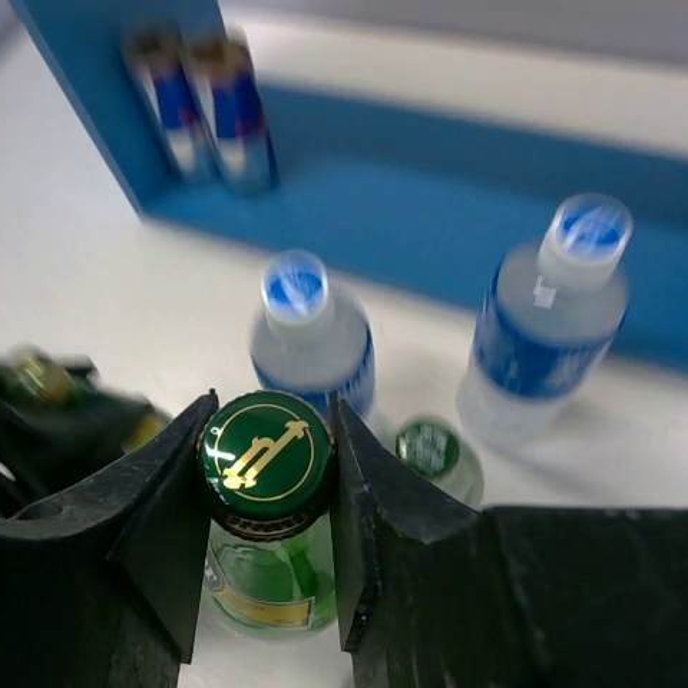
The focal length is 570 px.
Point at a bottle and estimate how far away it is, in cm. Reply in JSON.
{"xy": [556, 300], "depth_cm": 24.8}
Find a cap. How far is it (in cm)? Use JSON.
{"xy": [588, 235], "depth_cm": 22.6}
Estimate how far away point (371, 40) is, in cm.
60.7
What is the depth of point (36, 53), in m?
0.694
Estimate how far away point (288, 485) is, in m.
0.088
